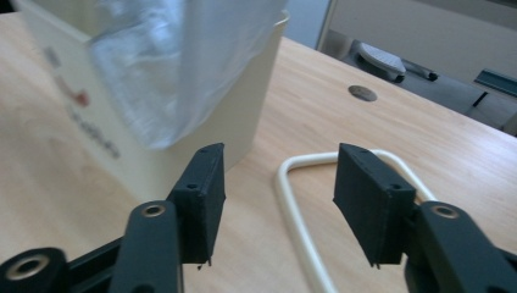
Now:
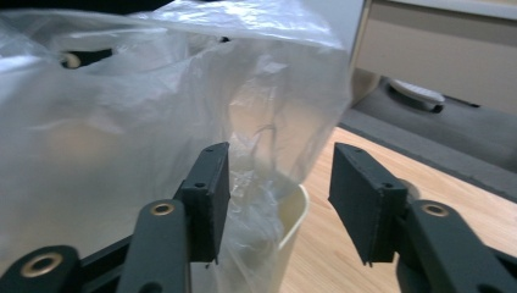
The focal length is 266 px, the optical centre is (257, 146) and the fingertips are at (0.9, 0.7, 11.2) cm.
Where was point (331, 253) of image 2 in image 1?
[299, 124]
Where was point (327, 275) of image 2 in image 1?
[296, 137]
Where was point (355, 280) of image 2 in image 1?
[318, 143]
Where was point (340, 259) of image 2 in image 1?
[308, 129]
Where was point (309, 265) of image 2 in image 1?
[279, 130]
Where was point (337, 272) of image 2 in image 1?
[304, 136]
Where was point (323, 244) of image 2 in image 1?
[293, 120]
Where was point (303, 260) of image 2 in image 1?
[273, 127]
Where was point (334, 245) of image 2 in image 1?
[303, 120]
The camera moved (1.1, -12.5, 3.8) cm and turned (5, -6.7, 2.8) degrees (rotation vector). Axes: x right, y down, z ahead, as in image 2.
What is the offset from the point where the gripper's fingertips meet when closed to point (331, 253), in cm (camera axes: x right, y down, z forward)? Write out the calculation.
Same point in image 1: (299, 124)
Lens distortion: small
With the camera's turn undone = (299, 124) rotated by (-5, 6.7, -2.8) degrees = (331, 144)
Parallax in y = 144 - 253 = -109 px
Pixels from centre = 144 - 146 = -2 px
Depth = (focal length × move down - pixels from centre × move ahead) / parallax = (266 × (-12.5) - (-2) × 3.8) / (-109) = (-3325 - (-7.6)) / (-109) = -3317.4 / (-109) = 30.4 cm
Right of the camera = (x - centre x) × depth / focal length = (331 - 257) × 30.4 / 266 = 8.5 cm
Down from the camera = (y - centre y) × depth / focal length = (253 - 146) × 30.4 / 266 = 12.2 cm
From the fingertips = (right, down, depth) - fingertips = (8.5, 12.2, 30.4) - (0.9, 0.7, 11.2) = (7.6, 11.5, 19.2) cm
Would the fingertips close on that exact spot? no
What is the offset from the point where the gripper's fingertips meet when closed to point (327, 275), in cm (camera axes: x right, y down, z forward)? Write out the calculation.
Same point in image 1: (296, 137)
Lens distortion: small
With the camera's turn undone = (296, 137) rotated by (-5, 6.7, -2.8) degrees = (329, 158)
Parallax in y = 158 - 275 = -117 px
Pixels from centre = 158 - 146 = 12 px
Depth = (focal length × move down - pixels from centre × move ahead) / parallax = (266 × (-12.5) - 12 × 3.8) / (-117) = (-3325 - 45.6) / (-117) = -3370.6 / (-117) = 28.8 cm
Right of the camera = (x - centre x) × depth / focal length = (327 - 257) × 28.8 / 266 = 7.6 cm
Down from the camera = (y - centre y) × depth / focal length = (275 - 146) × 28.8 / 266 = 14.0 cm
From the fingertips = (right, down, depth) - fingertips = (7.6, 14.0, 28.8) - (0.9, 0.7, 11.2) = (6.7, 13.3, 17.6) cm
Would the fingertips close on that exact spot? no
